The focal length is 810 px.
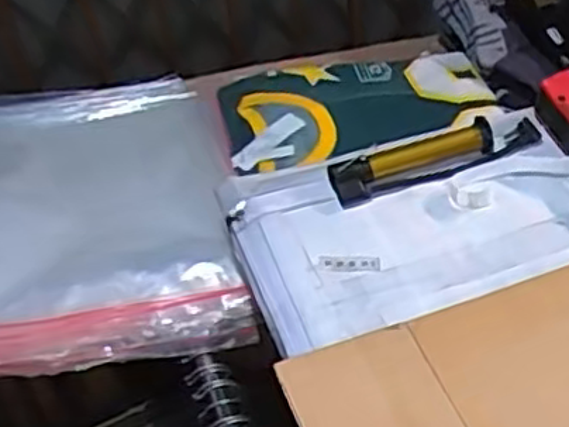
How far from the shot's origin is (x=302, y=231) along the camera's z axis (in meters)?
0.857

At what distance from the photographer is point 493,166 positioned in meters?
0.896

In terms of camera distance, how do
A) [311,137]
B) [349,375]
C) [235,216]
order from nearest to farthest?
[349,375] < [235,216] < [311,137]

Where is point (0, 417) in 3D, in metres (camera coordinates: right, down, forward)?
(-0.429, 0.321, 1.354)

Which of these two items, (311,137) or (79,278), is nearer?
(79,278)

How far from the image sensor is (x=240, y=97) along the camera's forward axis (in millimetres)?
1152

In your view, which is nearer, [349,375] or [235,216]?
[349,375]

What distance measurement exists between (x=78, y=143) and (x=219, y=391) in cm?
46.6

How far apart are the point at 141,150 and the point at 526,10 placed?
645 mm

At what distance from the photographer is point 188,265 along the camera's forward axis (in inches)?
36.63

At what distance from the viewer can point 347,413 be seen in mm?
676

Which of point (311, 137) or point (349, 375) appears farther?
point (311, 137)

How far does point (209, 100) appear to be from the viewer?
46.55 inches

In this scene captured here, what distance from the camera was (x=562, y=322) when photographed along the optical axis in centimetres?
71.8

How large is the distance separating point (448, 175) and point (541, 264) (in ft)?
0.517

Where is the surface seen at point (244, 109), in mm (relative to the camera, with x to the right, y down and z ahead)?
(-47, -136, 1131)

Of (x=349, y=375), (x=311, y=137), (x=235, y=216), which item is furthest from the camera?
(x=311, y=137)

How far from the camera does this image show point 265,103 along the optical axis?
1.122 meters

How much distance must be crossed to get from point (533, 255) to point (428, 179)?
153mm

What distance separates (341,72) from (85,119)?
35.5cm

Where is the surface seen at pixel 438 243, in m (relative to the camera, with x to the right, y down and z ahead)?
(0.161, 0.030, 0.838)

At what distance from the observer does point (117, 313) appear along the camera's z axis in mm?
889

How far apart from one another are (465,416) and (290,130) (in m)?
0.520
